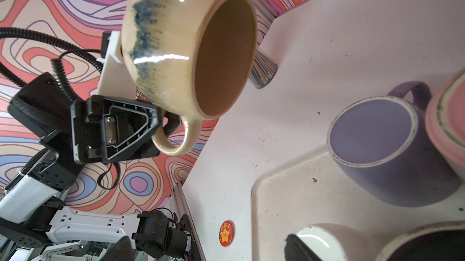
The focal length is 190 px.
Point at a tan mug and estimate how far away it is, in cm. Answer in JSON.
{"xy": [189, 30], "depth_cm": 11.4}
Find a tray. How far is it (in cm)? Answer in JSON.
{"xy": [304, 193], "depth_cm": 30.2}
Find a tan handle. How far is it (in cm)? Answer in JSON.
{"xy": [170, 149], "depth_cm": 18.2}
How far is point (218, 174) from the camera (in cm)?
56.0
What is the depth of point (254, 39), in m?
0.16
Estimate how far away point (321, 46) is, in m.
0.42
